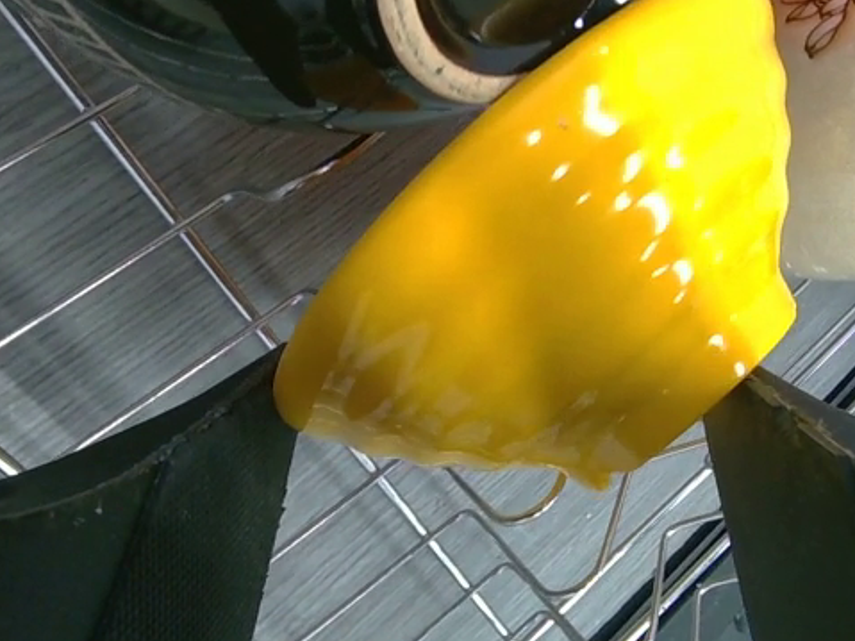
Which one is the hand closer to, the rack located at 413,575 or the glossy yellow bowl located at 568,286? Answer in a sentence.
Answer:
It would be the glossy yellow bowl.
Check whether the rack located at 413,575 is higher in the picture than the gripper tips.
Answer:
No.
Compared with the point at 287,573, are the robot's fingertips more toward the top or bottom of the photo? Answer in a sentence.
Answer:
The robot's fingertips are nearer the top of the photo than the point at 287,573.
